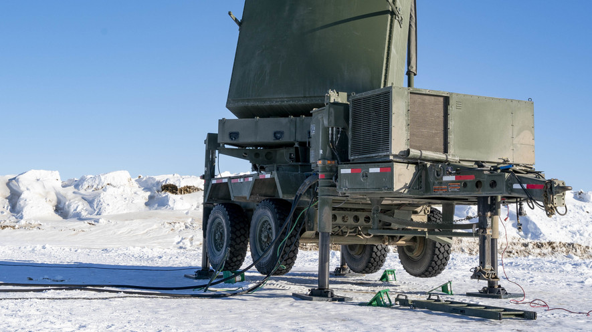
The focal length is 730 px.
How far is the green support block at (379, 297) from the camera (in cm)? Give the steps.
Edges: (366, 304), (393, 304)
Physical span: about 33.5 cm
Span in the image = 393 - 366 = 27 px
Distance from the camera = focal length * physical span / span in the image = 730 * 33.5 / 27 = 905.7 cm
